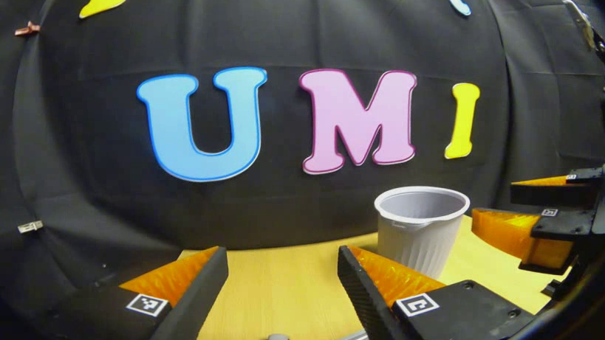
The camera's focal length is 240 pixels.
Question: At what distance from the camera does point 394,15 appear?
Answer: approx. 52.4cm

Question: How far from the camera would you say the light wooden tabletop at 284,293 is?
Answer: approx. 53.4cm

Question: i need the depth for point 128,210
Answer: approx. 56.8cm

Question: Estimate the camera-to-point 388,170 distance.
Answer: approx. 69.4cm

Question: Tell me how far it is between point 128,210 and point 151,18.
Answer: approx. 63.8cm

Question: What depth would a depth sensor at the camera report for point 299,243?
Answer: approx. 75.3cm

